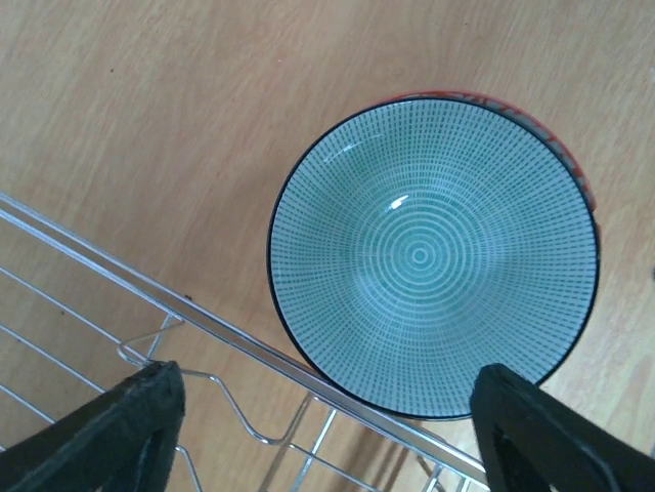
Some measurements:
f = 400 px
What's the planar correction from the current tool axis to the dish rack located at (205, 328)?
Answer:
Left: 4.5 cm; down: 2.0 cm.
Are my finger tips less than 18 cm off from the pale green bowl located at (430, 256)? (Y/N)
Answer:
Y.
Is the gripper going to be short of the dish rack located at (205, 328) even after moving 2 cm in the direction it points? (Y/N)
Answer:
Y.
